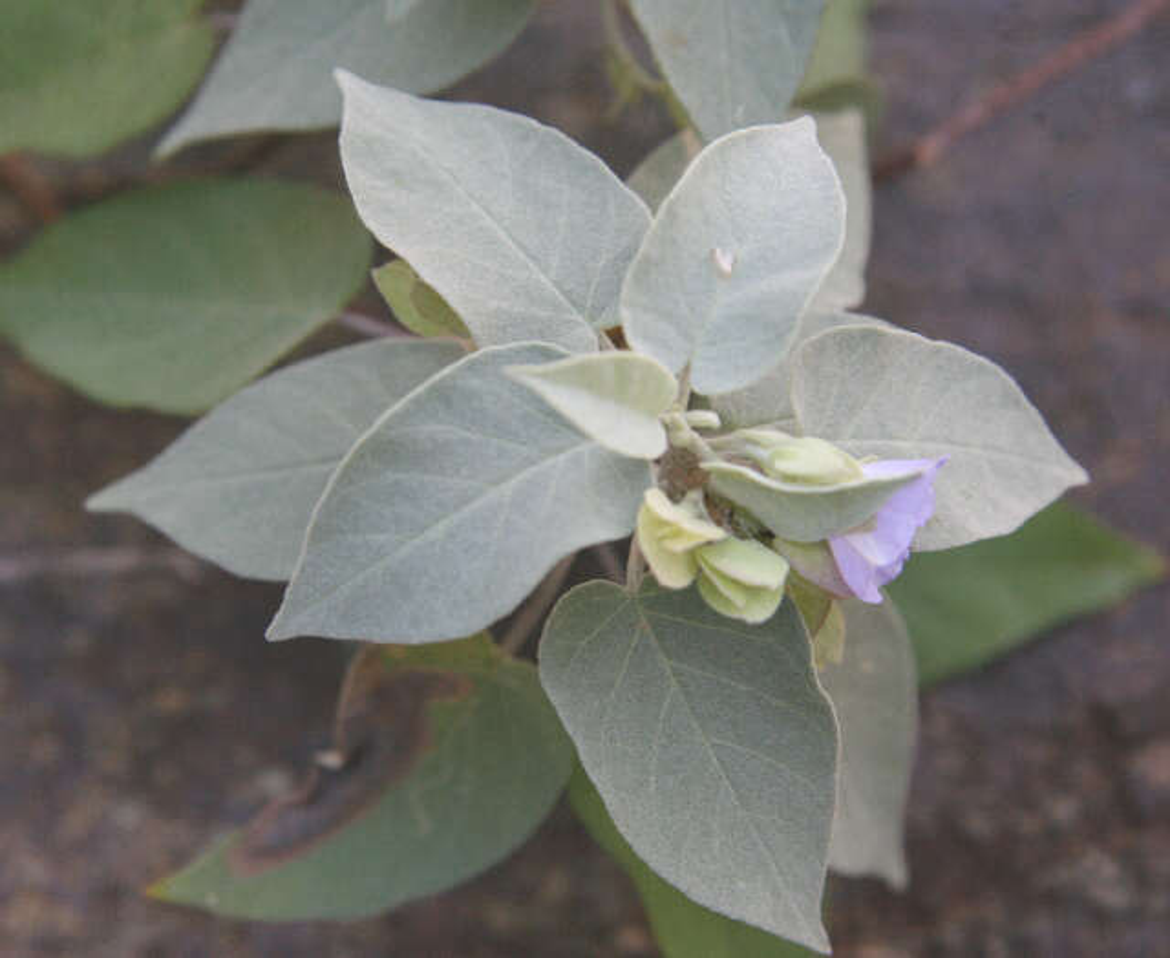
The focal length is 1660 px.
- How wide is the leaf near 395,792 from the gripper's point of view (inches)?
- I'd say 1.8 inches.
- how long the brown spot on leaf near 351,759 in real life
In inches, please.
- Around 2.3 inches long.
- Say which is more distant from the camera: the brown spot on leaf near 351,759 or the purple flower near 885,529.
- My answer is the brown spot on leaf.
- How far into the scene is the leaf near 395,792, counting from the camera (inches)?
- The camera is 14.2 inches from the leaf near 395,792.
